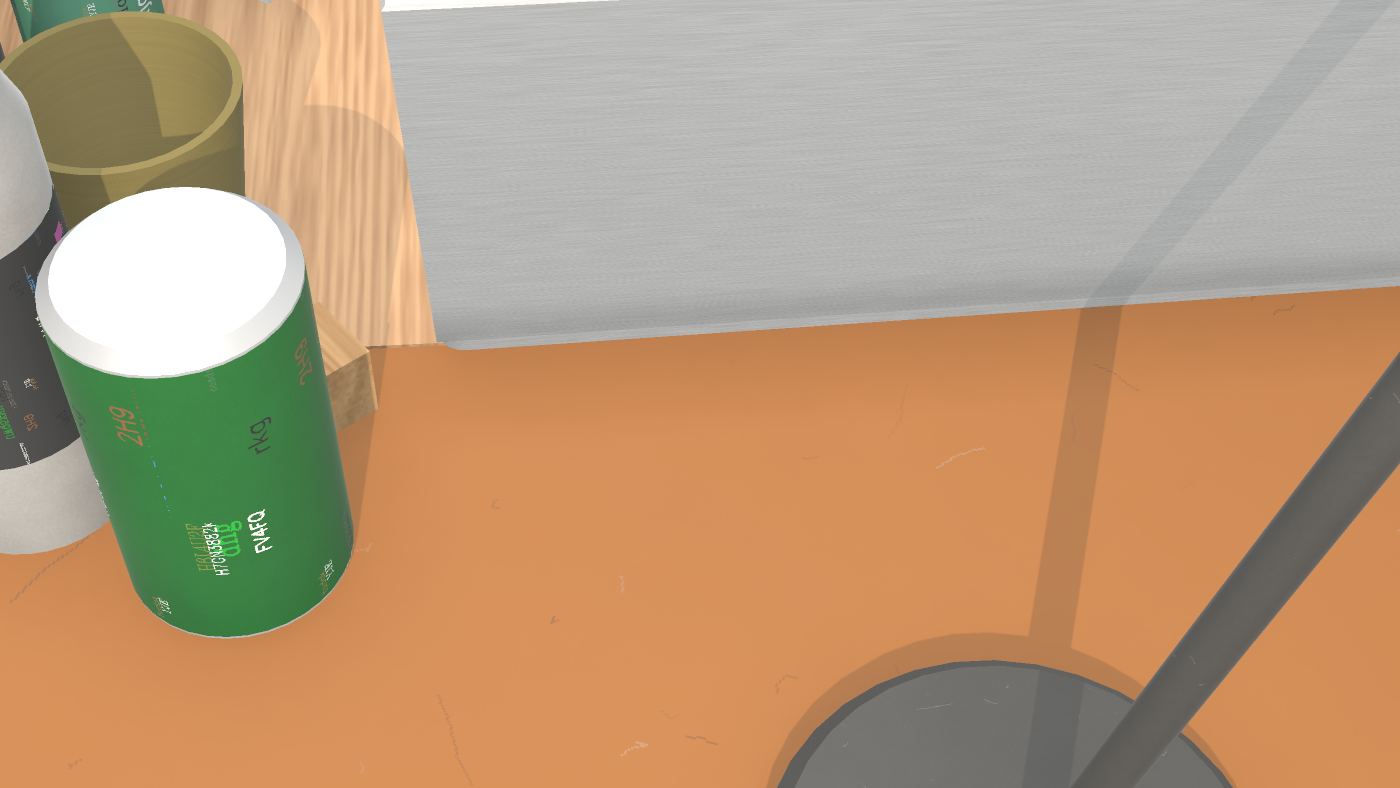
**depth from camera for pixel [507, 2]
[centimeters]**
It's roughly 38.9cm from the lens.

**depth from camera for the laptop at pixel [886, 158]
[centimeters]**
It's roughly 48.5cm from the lens.

**depth from camera for the can at pixel [202, 405]
[centimeters]**
It's roughly 44.1cm from the lens.

**depth from camera for pixel [675, 307]
[centimeters]**
It's roughly 57.9cm from the lens.

**depth from camera for pixel [244, 423]
[centimeters]**
It's roughly 45.3cm from the lens.

**depth from camera for pixel [435, 180]
[centimeters]**
It's roughly 47.0cm from the lens.

**What's the 3D distance pixel [484, 323] to the can at pixel [202, 405]? [centimeters]**
Straight line: 14.7cm.

